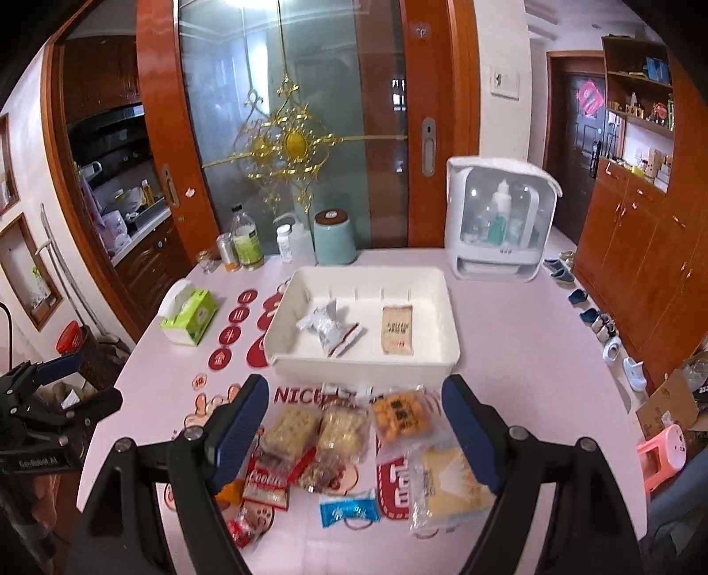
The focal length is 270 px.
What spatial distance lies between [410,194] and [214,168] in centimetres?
58.3

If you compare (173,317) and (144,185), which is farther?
(144,185)

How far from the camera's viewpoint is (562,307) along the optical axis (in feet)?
1.778

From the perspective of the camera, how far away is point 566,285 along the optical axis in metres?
1.676

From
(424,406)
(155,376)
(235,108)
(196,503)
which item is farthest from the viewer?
(235,108)

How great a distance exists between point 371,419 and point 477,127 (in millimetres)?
706

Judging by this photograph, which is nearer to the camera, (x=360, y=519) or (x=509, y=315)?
(x=360, y=519)

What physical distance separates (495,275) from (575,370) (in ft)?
1.032

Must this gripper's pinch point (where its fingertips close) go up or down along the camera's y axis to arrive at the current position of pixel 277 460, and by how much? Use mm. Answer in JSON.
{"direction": "down", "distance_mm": 183}

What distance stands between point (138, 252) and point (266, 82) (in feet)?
4.221

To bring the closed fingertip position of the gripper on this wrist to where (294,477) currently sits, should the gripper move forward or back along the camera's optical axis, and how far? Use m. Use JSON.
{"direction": "forward", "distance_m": 0.173}

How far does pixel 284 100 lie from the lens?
53.3 centimetres

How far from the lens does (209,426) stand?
7.4 cm

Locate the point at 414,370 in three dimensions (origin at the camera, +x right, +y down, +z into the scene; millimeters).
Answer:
(89, 99, 391)

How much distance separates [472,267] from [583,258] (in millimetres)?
1868

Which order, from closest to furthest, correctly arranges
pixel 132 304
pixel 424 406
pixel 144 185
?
1. pixel 424 406
2. pixel 132 304
3. pixel 144 185

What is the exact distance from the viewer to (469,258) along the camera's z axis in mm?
585

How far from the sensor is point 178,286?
54.5cm

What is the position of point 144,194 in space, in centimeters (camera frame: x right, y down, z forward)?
(-139.9, -73.1, 128.4)

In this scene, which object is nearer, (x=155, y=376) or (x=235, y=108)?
(x=155, y=376)

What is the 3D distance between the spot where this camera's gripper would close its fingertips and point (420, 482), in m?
0.292

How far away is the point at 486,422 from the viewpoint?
7.6cm

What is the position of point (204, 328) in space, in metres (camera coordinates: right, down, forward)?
(-0.358, 0.058, 0.574)

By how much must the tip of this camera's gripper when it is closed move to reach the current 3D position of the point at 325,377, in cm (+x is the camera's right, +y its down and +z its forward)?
(-5.1, 8.5, 30.8)

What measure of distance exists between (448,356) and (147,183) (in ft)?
6.540

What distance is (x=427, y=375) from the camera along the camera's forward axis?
15.72 inches

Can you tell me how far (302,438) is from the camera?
347mm
